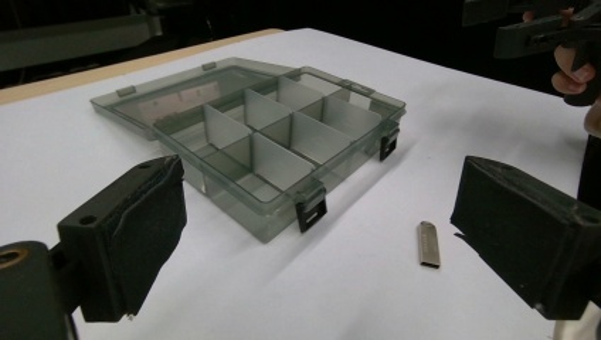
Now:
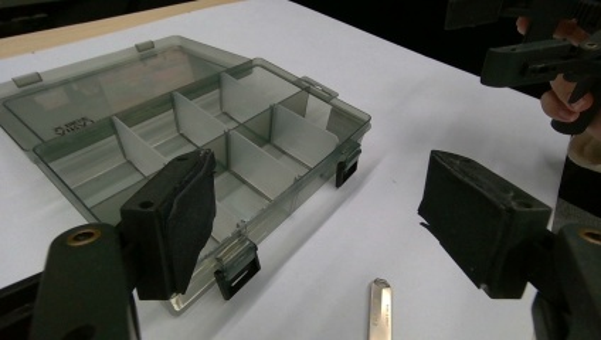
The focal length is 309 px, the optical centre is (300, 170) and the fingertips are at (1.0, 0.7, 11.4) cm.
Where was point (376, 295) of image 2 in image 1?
[423, 232]
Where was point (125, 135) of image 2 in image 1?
[213, 119]
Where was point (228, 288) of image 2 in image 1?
[304, 222]
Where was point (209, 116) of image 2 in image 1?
[276, 104]
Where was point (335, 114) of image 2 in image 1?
[374, 105]
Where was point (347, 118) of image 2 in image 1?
[385, 107]
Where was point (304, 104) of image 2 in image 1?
[347, 98]
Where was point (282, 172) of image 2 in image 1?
[340, 137]
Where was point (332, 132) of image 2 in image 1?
[375, 112]
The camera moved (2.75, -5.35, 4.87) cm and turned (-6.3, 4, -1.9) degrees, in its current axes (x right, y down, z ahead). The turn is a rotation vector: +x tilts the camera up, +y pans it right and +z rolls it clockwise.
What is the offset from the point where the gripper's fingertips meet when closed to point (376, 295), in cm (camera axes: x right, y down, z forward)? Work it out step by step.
Same point in image 1: (423, 232)
Lens distortion: small
With the camera's turn undone = (423, 232) rotated by (6.3, -4, 1.9) degrees = (395, 200)
Parallax in y = 200 - 295 = -95 px
Pixels from centre = 200 - 170 = 30 px
Depth = (focal length · move down - pixels from centre · move ahead) / parallax = (309 · (-5.35) - 30 · 4.87) / (-95) = (-1653.15 - 146.1) / (-95) = -1799.25 / (-95) = 18.9 cm
Right of the camera = (x - centre x) · depth / focal length = (376 - 300) · 18.9 / 309 = 4.6 cm
Down from the camera = (y - centre y) · depth / focal length = (295 - 170) · 18.9 / 309 = 7.6 cm
Offset = (right, down, depth) - fingertips = (4.6, 7.6, 18.9) - (1.0, 0.7, 11.4) = (3.6, 6.9, 7.5) cm
Would closing now pinch that exact spot? no
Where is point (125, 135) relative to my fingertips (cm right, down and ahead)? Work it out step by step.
Same point in image 1: (213, 119)
Lens distortion: small
With the camera's turn undone = (213, 119) rotated by (6.3, -4, 1.9) degrees = (189, 78)
Parallax in x = 189 - 125 = 64 px
Pixels from centre = 189 - 300 = -111 px
Depth = (focal length · move right - pixels from centre · move ahead) / parallax = (309 · 2.75 - (-111) · 4.87) / 64 = (849.75 - (-540.57)) / 64 = 1390.32 / 64 = 21.7 cm
Right of the camera = (x - centre x) · depth / focal length = (125 - 300) · 21.7 / 309 = -12.3 cm
Down from the camera = (y - centre y) · depth / focal length = (135 - 170) · 21.7 / 309 = -2.5 cm
Offset = (right, down, depth) - fingertips = (-12.3, -2.5, 21.7) - (1.0, 0.7, 11.4) = (-13.3, -3.2, 10.3) cm
Would closing now pinch that exact spot? no
